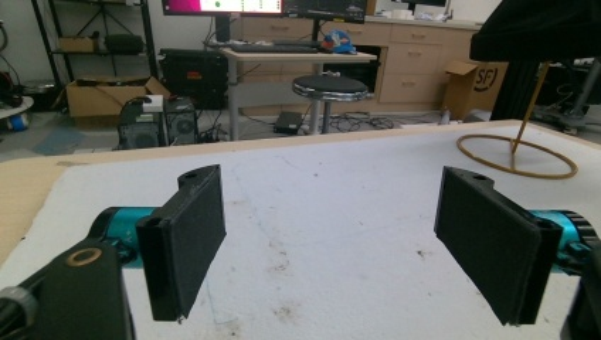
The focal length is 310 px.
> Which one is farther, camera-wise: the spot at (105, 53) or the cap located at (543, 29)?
I think the spot at (105, 53).
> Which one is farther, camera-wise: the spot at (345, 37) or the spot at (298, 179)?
I think the spot at (345, 37).
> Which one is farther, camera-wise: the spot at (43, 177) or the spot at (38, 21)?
I think the spot at (38, 21).
